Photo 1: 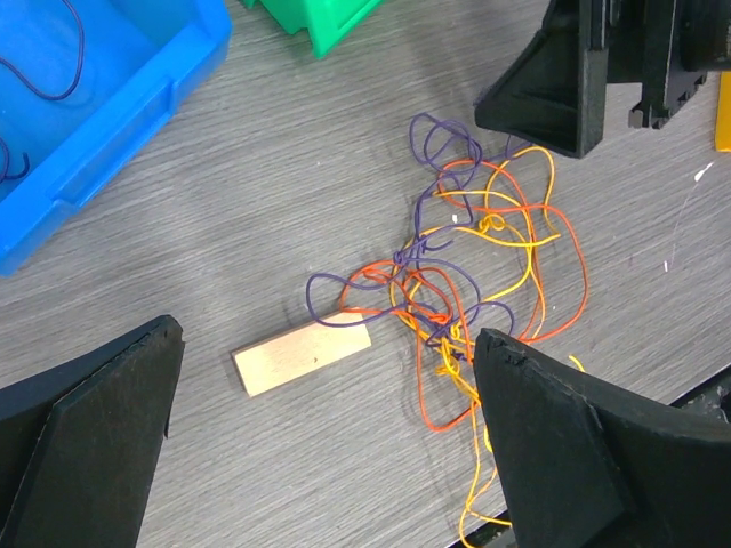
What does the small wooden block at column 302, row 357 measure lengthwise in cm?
7.3 cm

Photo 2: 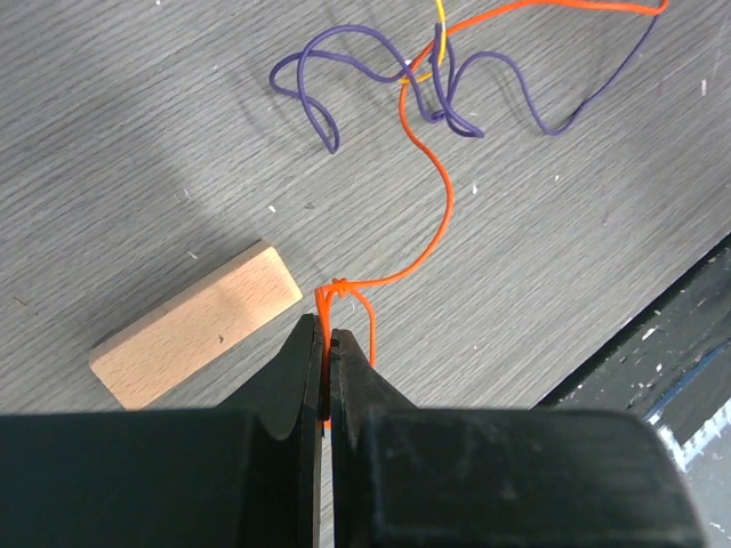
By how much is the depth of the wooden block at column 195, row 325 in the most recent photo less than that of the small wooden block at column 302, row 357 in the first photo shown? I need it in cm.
9.6 cm

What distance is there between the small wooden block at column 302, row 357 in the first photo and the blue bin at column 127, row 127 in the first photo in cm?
14.4 cm

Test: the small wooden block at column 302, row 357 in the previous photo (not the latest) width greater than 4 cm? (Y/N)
N

